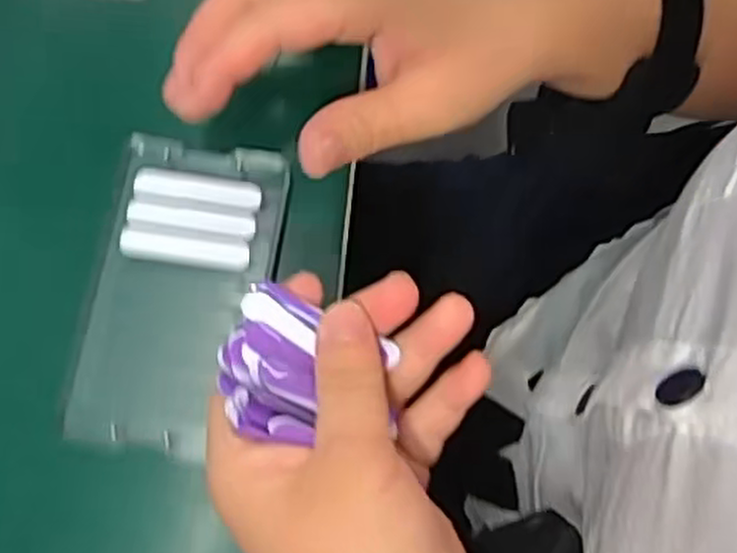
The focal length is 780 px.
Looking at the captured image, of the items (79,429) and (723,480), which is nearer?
(723,480)

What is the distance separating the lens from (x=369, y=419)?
0.754 ft

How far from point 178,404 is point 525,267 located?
0.832 ft

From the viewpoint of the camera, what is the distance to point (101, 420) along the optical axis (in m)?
0.280

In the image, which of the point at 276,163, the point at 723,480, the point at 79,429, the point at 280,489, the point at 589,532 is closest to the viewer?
the point at 723,480

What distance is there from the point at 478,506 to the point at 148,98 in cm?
30.0

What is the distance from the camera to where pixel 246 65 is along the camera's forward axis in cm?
26.1

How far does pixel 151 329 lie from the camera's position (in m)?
0.297

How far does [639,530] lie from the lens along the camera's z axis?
0.223 m

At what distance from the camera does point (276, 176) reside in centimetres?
30.9

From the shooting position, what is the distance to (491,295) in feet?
1.531

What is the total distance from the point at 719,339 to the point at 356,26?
5.97 inches

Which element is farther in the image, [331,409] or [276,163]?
[276,163]

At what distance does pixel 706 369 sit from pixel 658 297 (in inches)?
1.46

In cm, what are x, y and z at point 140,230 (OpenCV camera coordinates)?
(-8.9, -1.8, 30.1)

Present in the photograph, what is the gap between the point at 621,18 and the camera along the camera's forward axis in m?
0.310

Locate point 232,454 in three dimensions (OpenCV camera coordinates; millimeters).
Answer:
(-42, 55, 239)

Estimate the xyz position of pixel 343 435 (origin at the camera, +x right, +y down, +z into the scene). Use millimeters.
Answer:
(-7, 46, 226)

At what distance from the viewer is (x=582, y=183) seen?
46.9 cm

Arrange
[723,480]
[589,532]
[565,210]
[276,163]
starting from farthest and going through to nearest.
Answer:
[565,210] → [276,163] → [589,532] → [723,480]

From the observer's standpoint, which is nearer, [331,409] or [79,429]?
[331,409]

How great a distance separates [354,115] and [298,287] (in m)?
0.064

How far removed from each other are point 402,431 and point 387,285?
0.167 ft
